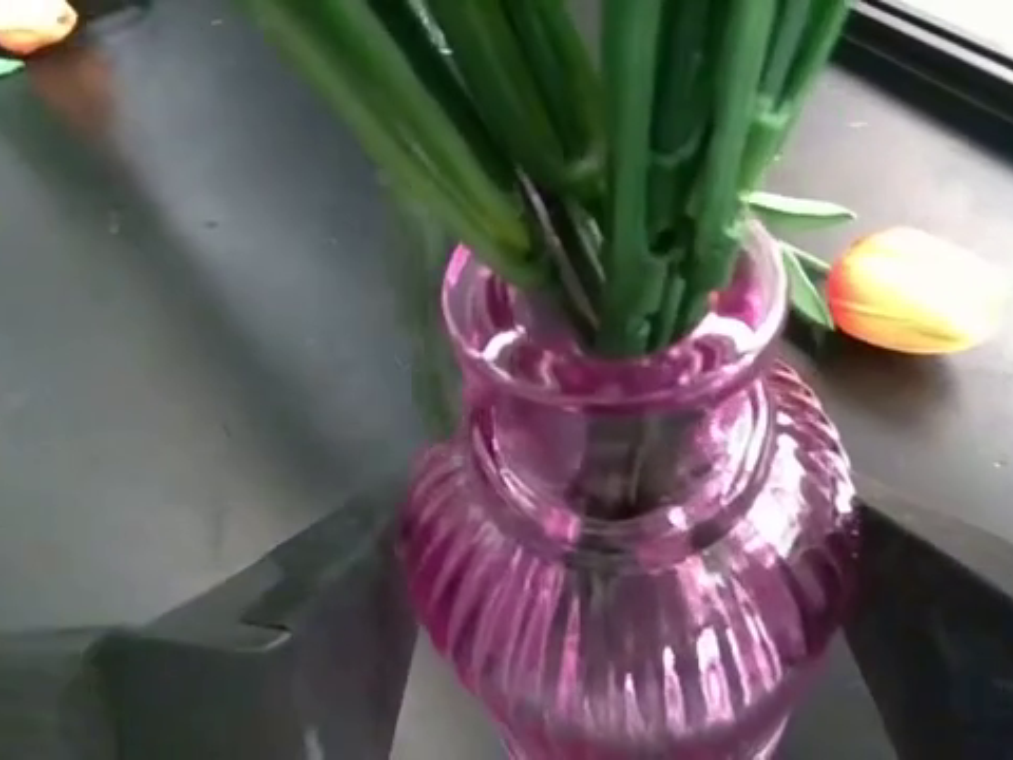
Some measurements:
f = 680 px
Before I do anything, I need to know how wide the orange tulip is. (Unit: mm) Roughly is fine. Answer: 48 mm
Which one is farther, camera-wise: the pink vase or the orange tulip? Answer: the orange tulip
